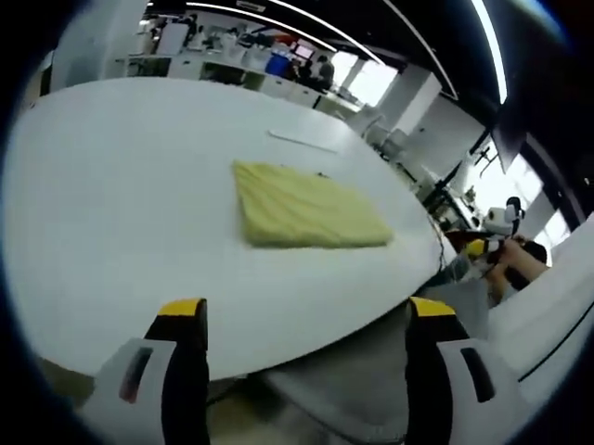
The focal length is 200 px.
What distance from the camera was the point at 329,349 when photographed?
0.744ft

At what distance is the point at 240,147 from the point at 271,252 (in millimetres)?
303

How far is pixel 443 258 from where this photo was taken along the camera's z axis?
0.592 m

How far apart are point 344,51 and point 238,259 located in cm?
921.8

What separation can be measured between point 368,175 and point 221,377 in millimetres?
762

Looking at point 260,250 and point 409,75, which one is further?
point 409,75

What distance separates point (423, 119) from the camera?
418.5cm

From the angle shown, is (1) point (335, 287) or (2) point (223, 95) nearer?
(1) point (335, 287)

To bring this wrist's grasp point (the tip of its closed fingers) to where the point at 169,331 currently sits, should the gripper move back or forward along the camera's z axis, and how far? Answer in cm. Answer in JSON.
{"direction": "back", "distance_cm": 6.0}

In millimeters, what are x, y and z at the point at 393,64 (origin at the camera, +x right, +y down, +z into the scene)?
(2832, -4951, 4403)

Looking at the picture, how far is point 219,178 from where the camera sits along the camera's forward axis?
0.351 m

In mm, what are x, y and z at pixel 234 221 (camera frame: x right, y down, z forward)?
(-114, 5, 303)

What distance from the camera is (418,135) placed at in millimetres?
4402

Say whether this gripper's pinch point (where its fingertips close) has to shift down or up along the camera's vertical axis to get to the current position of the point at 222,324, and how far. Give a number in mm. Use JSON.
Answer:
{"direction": "down", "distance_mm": 74}

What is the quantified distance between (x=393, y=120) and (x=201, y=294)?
474.7 centimetres

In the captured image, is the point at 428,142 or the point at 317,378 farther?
the point at 428,142

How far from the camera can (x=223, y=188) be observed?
338mm

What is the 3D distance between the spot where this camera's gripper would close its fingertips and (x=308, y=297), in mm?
161

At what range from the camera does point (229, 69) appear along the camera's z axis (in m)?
2.362

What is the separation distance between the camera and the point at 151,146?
1.035 feet

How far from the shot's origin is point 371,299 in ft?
1.045

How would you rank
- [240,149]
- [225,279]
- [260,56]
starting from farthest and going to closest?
[260,56]
[240,149]
[225,279]

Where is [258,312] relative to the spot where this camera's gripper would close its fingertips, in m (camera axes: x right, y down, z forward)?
(-0.056, 0.069, 0.098)

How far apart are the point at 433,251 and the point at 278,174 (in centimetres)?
58.0

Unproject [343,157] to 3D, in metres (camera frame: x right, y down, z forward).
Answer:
(0.155, -0.243, 0.749)

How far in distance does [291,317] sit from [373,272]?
206 millimetres

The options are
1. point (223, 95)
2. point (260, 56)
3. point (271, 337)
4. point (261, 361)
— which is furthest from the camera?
point (260, 56)
